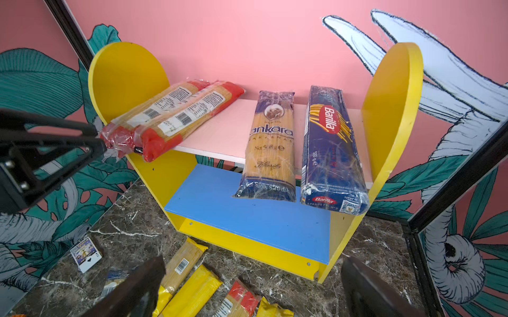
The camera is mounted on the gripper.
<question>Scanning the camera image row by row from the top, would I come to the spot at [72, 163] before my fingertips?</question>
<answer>Yes.</answer>
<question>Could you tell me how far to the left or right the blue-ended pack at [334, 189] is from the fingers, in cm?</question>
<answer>Should be 9.1 centimetres to the right.</answer>
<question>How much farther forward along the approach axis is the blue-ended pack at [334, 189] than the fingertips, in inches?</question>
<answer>About 4.1 inches, forward only.</answer>
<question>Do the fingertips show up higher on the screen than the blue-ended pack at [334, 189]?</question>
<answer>No.</answer>
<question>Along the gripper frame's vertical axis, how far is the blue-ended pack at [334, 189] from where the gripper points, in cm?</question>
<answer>Go 2.6 centimetres down.</answer>
